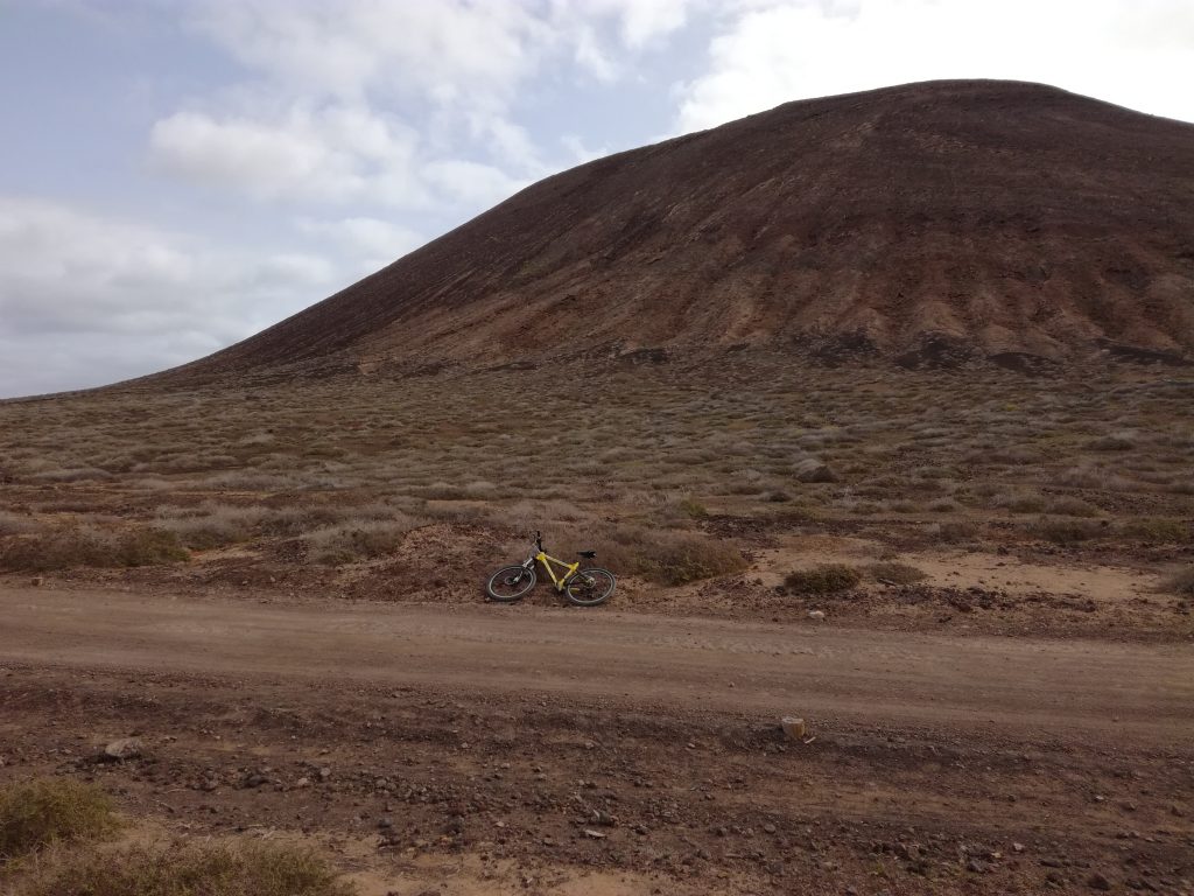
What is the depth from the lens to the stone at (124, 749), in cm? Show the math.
Edges: (100, 755), (143, 744)
True span parallel to the image plane ≈ 35.3 cm
Span in pixels = √((143 − 100)² + (755 − 744)²) = 44 px
Focal length ≈ 760 px
Depth = focal length × true span / span in pixels = 760 × 35.3 / 44 = 609.7 cm
